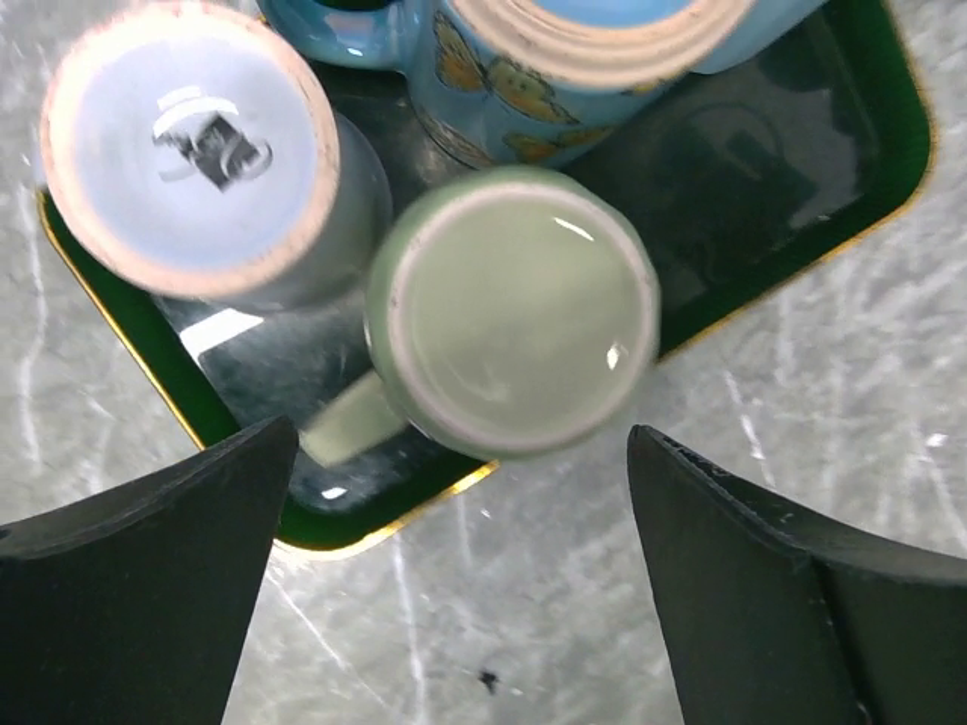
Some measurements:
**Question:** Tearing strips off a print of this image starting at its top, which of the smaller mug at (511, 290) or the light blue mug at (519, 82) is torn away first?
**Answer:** The light blue mug.

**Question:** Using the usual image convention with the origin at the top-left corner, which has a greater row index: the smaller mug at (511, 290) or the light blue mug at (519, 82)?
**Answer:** The smaller mug.

